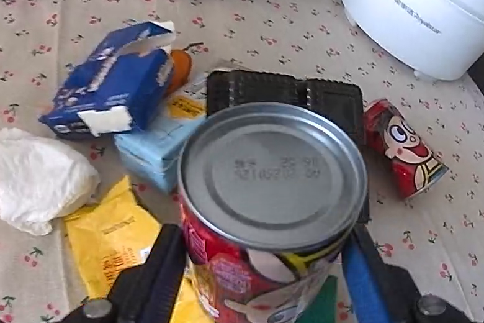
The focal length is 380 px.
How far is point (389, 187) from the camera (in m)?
0.322
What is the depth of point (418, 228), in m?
0.305
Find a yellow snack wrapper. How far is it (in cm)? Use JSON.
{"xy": [111, 236], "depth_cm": 21.6}
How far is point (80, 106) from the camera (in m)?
0.231
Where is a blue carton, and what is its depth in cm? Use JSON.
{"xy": [115, 93], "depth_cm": 22.5}
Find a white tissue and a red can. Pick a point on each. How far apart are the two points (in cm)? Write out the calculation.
White tissue: pixel (46, 180), depth: about 20.9 cm
Red can: pixel (273, 180), depth: about 10.6 cm
Difference across the image: about 13.8 cm
Depth difference = 20.9 - 10.6 = 10.3 cm
Straight-line distance = sqrt(difference across the image^2 + depth difference^2) = sqrt(13.8^2 + 10.3^2) = 17.2 cm
